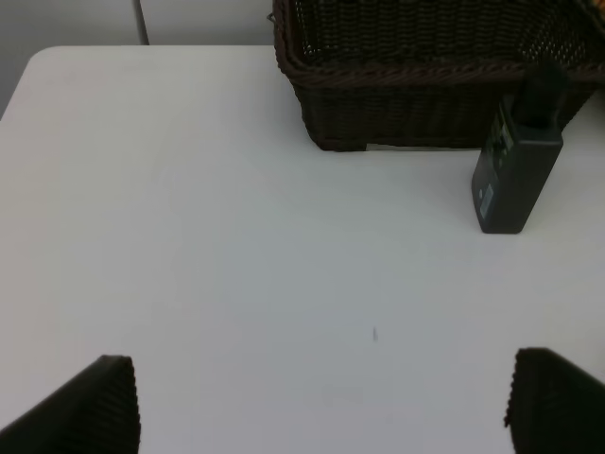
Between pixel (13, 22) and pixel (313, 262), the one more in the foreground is pixel (313, 262).
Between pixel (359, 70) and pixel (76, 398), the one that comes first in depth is pixel (76, 398).
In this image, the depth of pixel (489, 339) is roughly 41.5cm.
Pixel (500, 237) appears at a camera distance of 47.7cm.
